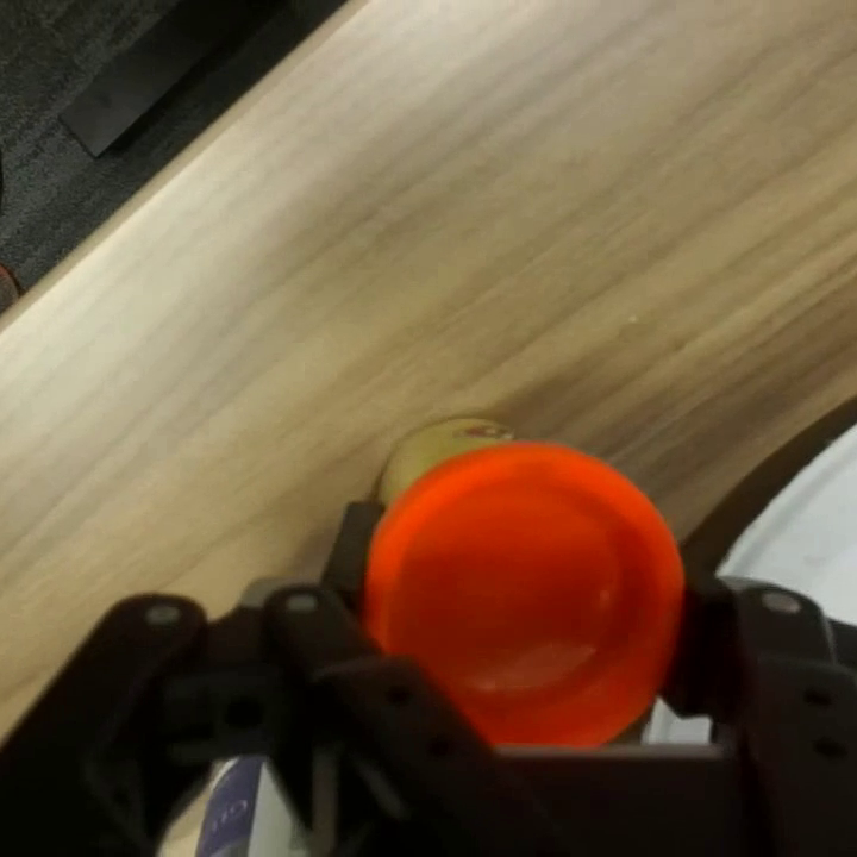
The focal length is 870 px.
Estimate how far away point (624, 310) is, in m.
0.178
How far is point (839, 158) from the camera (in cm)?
17.0
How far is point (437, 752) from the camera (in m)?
0.087
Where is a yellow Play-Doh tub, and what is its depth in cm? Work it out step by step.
Location: (513, 558)
Edge pixels: (370, 537), (675, 648)
Size in the image = √((675 − 370)² + (648 − 537)²) = 325 px
Real size ≈ 4.9 cm
Distance = focal length × real size ÷ size in the image = 870 × 4.9 ÷ 325 = 13.1 cm
